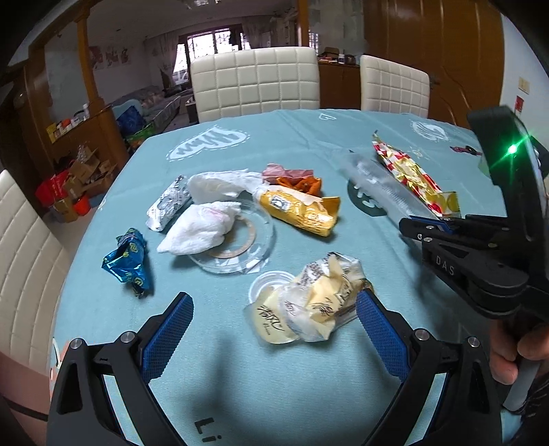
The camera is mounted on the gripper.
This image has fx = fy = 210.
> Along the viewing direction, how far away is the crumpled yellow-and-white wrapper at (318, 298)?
12.3 cm
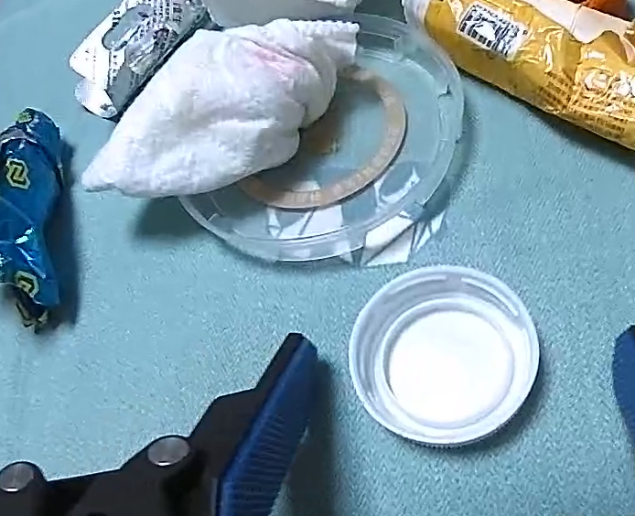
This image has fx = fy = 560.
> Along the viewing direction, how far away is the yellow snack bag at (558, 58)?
13.5 cm
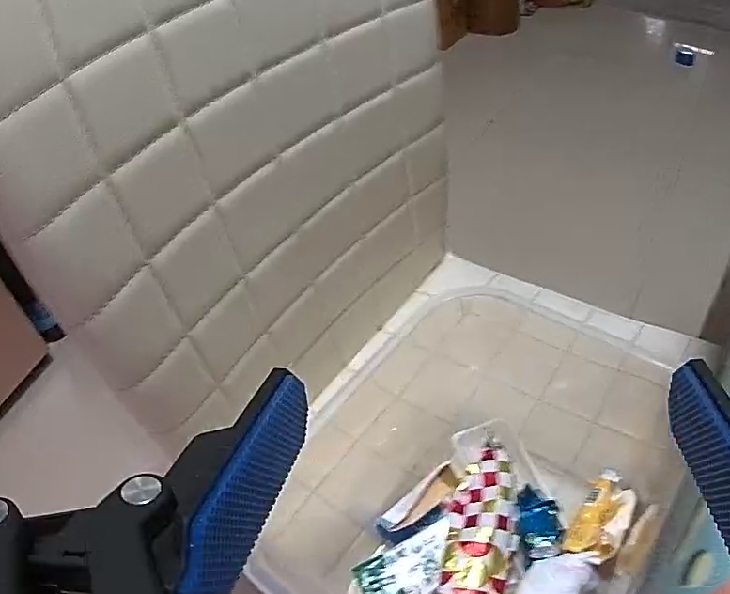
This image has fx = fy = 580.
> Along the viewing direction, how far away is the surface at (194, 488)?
8.4 cm
